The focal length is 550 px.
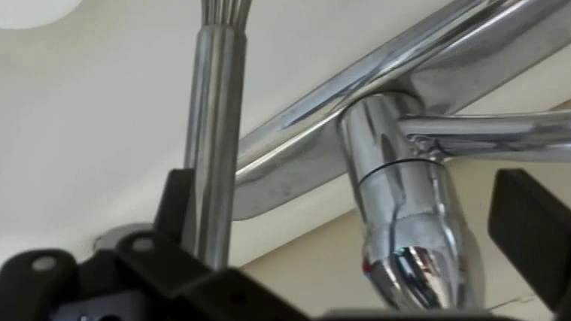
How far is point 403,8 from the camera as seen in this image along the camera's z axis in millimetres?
284

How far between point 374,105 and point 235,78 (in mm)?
114

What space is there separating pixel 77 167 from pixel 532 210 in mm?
331

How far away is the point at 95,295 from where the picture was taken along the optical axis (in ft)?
0.359

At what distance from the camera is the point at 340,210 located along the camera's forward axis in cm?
38.1

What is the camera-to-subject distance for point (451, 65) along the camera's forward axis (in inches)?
11.37

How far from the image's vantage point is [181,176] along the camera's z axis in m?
0.147

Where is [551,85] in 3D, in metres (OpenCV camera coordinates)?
(0.149, -0.043, 0.322)

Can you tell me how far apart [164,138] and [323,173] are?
0.113 metres

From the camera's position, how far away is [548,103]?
0.331 meters

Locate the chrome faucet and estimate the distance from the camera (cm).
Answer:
(413, 204), 25.2 cm

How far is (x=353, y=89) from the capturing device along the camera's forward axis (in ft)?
0.976

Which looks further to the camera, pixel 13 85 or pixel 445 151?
pixel 13 85

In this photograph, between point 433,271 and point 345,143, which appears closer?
point 433,271

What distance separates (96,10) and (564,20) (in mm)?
336

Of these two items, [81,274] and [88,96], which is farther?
[88,96]

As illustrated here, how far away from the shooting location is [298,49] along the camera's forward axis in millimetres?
299

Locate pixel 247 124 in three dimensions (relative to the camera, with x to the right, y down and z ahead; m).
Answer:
(-0.022, -0.021, 0.320)
